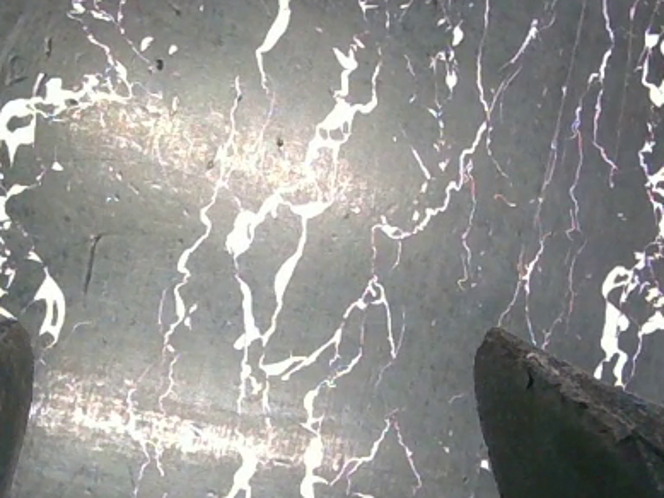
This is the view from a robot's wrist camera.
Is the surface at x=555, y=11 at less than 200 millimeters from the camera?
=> no
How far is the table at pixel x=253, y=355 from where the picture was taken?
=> 336 millimeters, roughly.
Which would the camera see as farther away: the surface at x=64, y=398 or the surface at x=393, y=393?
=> The more distant is the surface at x=393, y=393.
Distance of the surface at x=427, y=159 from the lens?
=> I'd estimate 368 millimeters.
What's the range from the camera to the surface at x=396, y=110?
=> 360 millimeters, roughly.
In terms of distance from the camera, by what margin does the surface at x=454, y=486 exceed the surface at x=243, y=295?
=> Depth difference is 52 millimeters.
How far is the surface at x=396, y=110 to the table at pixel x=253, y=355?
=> The distance is about 136 millimeters.
